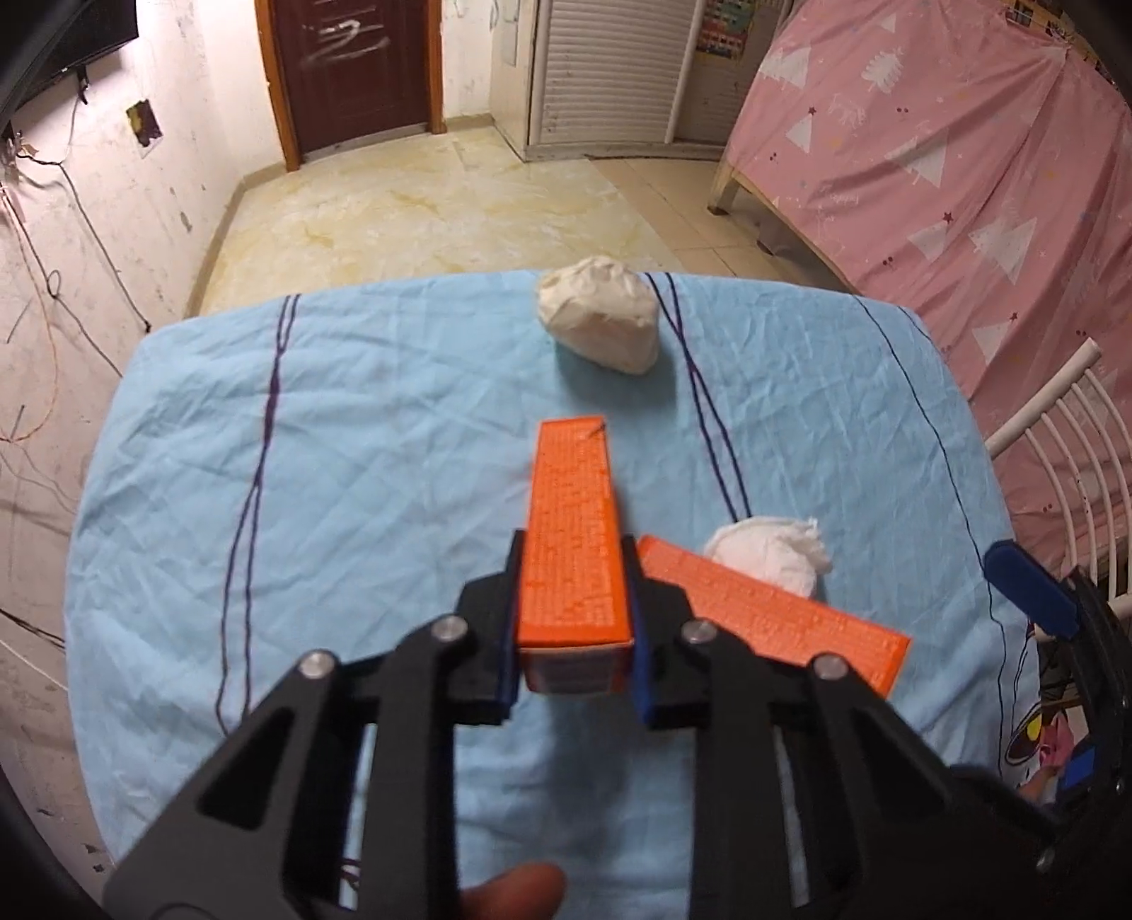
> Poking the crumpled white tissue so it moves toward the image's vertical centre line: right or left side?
right
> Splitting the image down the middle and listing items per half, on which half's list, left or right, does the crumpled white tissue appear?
right
